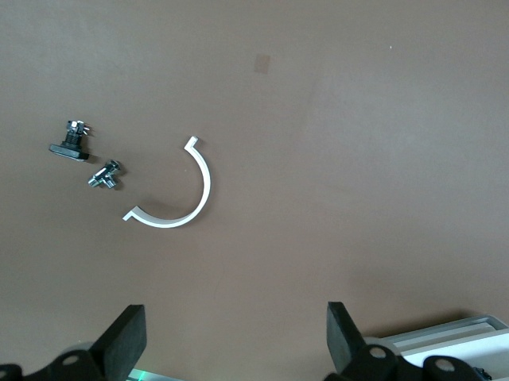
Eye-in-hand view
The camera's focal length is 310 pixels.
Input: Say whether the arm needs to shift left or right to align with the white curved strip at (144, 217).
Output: left
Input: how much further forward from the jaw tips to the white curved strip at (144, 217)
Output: 38.3 centimetres
